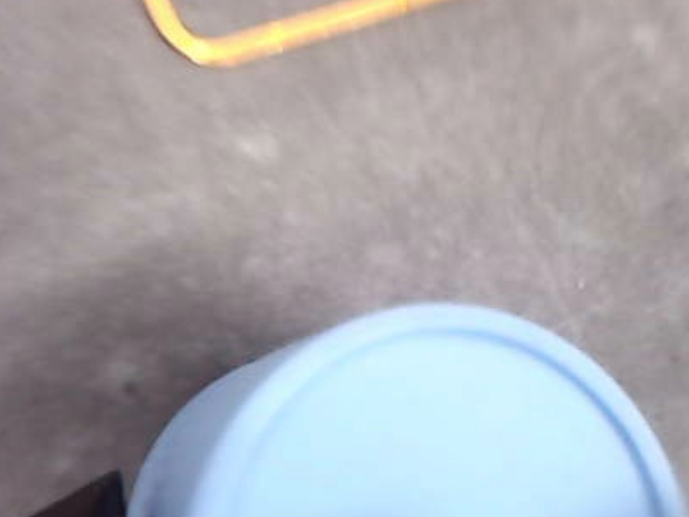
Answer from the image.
Which one is farther, camera-wise: pixel 650,190 or pixel 121,357? Reply in plain English. Between pixel 650,190 and pixel 121,357, the greater distance from the camera belongs to pixel 650,190.
Which one is farther, camera-wise: pixel 540,483 or pixel 23,176? Reply in plain English. Between pixel 540,483 and pixel 23,176, the greater distance from the camera belongs to pixel 23,176.
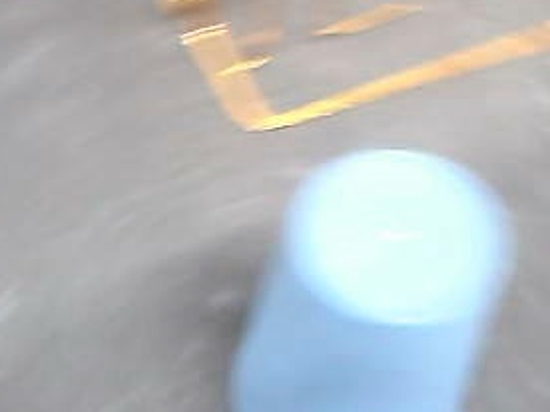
Which one is farther, camera-wise: pixel 483,80 or pixel 437,403? Reply in plain English. Between pixel 483,80 and pixel 437,403, the greater distance from the camera belongs to pixel 483,80.
Which one is farther, camera-wise: pixel 114,401 or pixel 94,18? Reply in plain English. Between pixel 114,401 and pixel 94,18, the greater distance from the camera belongs to pixel 94,18.
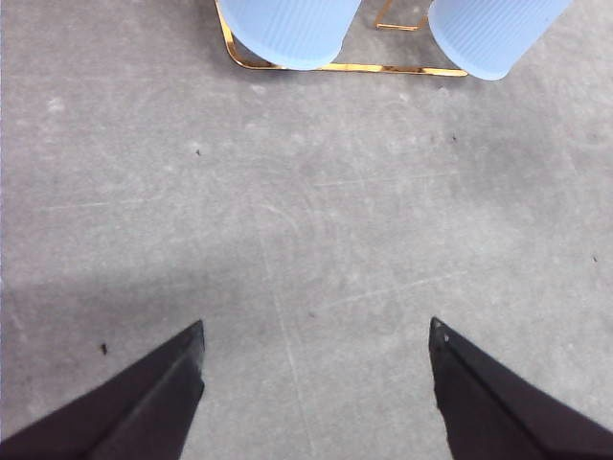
Which one is farther, camera-wise: pixel 338,208 or pixel 130,435? Reply in plain English. Between pixel 338,208 and pixel 130,435, the greater distance from the camera belongs to pixel 338,208.
